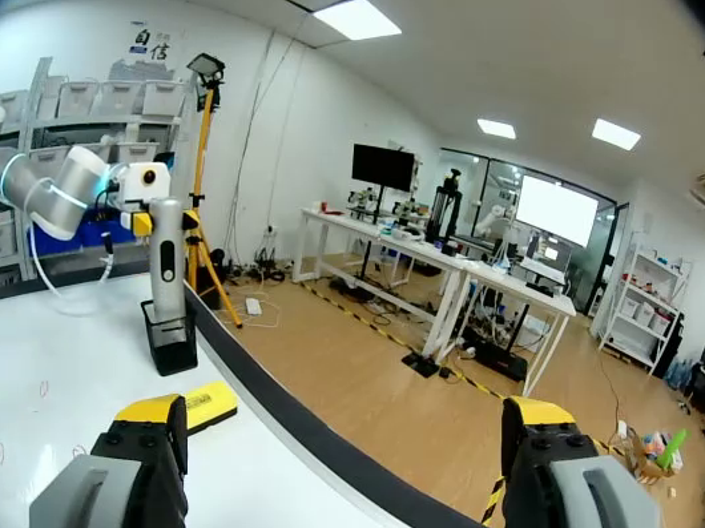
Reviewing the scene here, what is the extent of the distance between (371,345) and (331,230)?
2184mm

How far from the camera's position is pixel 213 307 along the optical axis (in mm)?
1942

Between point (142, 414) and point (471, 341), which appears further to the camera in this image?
point (471, 341)

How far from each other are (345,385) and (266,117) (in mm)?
2601

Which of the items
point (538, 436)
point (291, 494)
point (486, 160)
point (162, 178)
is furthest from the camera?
point (486, 160)

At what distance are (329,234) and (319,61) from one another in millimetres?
2334

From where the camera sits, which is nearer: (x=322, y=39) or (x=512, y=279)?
(x=512, y=279)

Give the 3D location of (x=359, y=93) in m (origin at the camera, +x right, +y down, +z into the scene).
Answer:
(0.116, -2.380, 3.401)

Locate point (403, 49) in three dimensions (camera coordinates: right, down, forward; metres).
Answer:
(0.580, -2.383, 2.407)

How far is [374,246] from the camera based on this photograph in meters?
4.249

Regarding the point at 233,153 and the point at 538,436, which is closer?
the point at 538,436

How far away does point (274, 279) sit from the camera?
2775 millimetres

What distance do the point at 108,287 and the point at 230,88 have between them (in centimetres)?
244.0

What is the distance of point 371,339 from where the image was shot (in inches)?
81.85

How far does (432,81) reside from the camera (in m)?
3.068

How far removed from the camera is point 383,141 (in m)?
4.096

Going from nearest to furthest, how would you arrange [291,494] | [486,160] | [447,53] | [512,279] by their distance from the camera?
[291,494] < [512,279] < [447,53] < [486,160]

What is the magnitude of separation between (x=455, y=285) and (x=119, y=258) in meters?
2.457

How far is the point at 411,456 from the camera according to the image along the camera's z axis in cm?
108.9

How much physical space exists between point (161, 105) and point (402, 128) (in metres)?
3.931

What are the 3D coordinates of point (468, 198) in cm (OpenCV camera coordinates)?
(246.4, -140.2, 548.8)

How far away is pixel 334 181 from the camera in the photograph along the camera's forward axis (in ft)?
11.778

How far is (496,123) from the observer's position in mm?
3624
